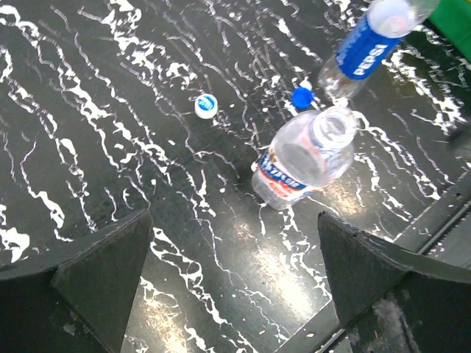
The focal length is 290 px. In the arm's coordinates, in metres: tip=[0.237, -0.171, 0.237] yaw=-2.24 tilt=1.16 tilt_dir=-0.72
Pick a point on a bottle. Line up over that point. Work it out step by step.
Bottle: pixel (310, 152)
Where the gripper would land: (214, 245)
Offset right in the picture ~ 0.068 m
Offset up in the picture ~ 0.063 m
Picture right, in the arm's axes = (cos(yaw), sin(yaw)) = (cos(-2.24), sin(-2.24)) = (-0.620, -0.784)
Picture up, in the arm's axes = (-sin(yaw), cos(yaw)) = (0.784, -0.620)
Move = offset right * picture right + offset up * picture up = 0.068 * (-0.620, -0.784) + 0.063 * (0.784, -0.620) = (0.007, -0.092) m
New position = tip + move = (0.237, -0.171) + (0.007, -0.092) = (0.244, -0.263) m
Distance to move = sqrt(0.007**2 + (-0.092)**2) = 0.092 m
Lined up already (within 0.02 m)? 0.092 >= 0.02, so no
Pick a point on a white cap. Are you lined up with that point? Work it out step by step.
White cap: pixel (207, 102)
Where the gripper would land: (214, 245)
Offset right in the picture ~ -0.017 m
Offset up in the picture ~ 0.191 m
Picture right, in the arm's axes = (cos(yaw), sin(yaw)) = (cos(-2.24), sin(-2.24)) = (-0.620, -0.784)
Picture up, in the arm's axes = (-sin(yaw), cos(yaw)) = (0.784, -0.620)
Move = offset right * picture right + offset up * picture up = -0.017 * (-0.620, -0.784) + 0.191 * (0.784, -0.620) = (0.160, -0.105) m
New position = tip + move = (0.237, -0.171) + (0.160, -0.105) = (0.397, -0.276) m
Distance to move = sqrt(0.160**2 + (-0.105)**2) = 0.191 m
Lined up (within 0.02 m)? 0.191 >= 0.02, so no
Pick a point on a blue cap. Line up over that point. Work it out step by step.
Blue cap: pixel (302, 97)
Where the gripper would land: (214, 245)
Offset right in the picture ~ 0.124 m
Offset up in the picture ~ 0.218 m
Picture right, in the arm's axes = (cos(yaw), sin(yaw)) = (cos(-2.24), sin(-2.24)) = (-0.620, -0.784)
Picture up, in the arm's axes = (-sin(yaw), cos(yaw)) = (0.784, -0.620)
Move = offset right * picture right + offset up * picture up = 0.124 * (-0.620, -0.784) + 0.218 * (0.784, -0.620) = (0.094, -0.232) m
New position = tip + move = (0.237, -0.171) + (0.094, -0.232) = (0.331, -0.403) m
Distance to move = sqrt(0.094**2 + (-0.232)**2) = 0.250 m
Lined up already (within 0.02 m)? 0.250 >= 0.02, so no
